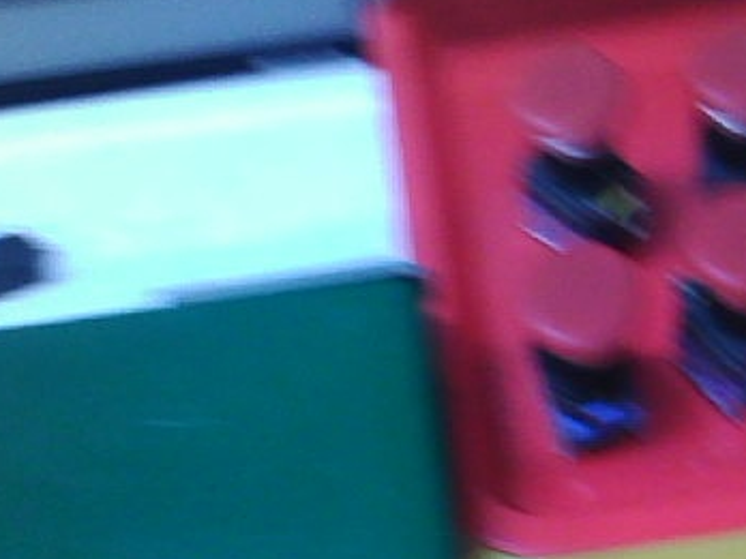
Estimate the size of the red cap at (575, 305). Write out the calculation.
True size ~ 3.1 cm
Edge pixels: (526, 305), (633, 305)
Apparent size = 633 - 526 = 107 px
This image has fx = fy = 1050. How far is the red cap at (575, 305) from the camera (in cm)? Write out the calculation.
Distance = focal length * true size / apparent size = 1050 * 3.1 / 107 = 30.4 cm
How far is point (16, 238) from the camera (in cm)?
41.5
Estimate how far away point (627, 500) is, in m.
0.358
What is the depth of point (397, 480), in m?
0.293
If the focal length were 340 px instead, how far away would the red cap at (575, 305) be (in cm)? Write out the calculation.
Distance = focal length * true size / apparent size = 340 * 3.1 / 107 = 9.9 cm
